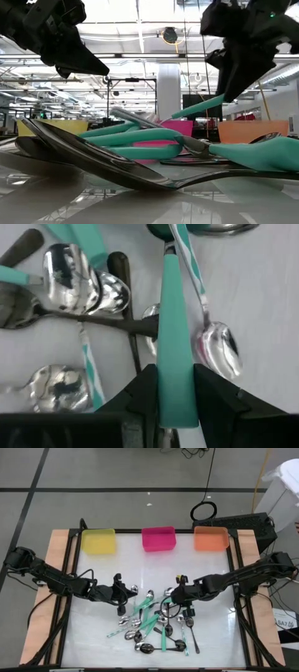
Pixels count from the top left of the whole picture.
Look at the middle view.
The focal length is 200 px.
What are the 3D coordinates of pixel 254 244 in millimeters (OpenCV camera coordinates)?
(110, -96, 208)

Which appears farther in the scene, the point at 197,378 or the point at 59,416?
the point at 197,378

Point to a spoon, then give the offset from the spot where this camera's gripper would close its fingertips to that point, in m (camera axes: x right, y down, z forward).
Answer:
(172, 349), offset (-0.001, -0.012, -0.007)

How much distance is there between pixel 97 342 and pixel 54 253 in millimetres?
79

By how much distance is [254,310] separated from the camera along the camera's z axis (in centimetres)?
20.0

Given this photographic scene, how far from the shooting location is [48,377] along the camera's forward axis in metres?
0.164

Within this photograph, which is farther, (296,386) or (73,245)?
(296,386)

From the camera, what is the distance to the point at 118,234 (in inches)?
7.63

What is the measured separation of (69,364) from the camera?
0.575ft

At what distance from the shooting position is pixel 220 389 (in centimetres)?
7.3

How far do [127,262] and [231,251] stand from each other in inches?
4.26

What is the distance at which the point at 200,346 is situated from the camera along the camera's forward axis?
184 millimetres

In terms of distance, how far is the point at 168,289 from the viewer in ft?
0.397

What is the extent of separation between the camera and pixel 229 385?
77mm

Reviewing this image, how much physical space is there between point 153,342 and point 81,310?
2.62 inches

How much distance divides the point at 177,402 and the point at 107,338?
10.8 cm

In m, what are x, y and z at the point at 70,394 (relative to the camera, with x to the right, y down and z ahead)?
(-0.064, 0.048, 0.165)

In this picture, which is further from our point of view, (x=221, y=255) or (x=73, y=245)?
(x=221, y=255)
